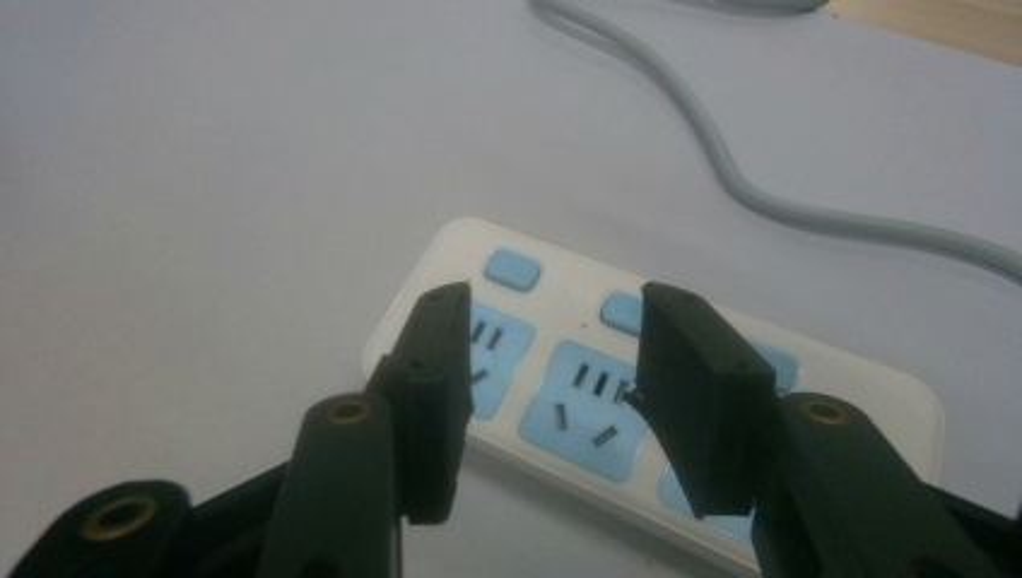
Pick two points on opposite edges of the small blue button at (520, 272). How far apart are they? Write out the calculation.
Physical size ≈ 1.7 cm
Edges: (490, 260), (537, 279)
Size in the image = √((537 - 490)² + (279 - 260)²) = 51 px
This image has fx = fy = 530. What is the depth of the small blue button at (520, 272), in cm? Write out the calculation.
Depth = focal length · physical size / size in the image = 530 · 1.7 / 51 = 17.7 cm
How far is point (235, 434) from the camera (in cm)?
18.9
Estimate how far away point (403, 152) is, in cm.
24.5
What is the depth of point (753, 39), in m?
0.264
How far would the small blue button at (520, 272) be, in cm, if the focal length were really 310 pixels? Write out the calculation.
Depth = focal length · physical size / size in the image = 310 · 1.7 / 51 = 10.3 cm
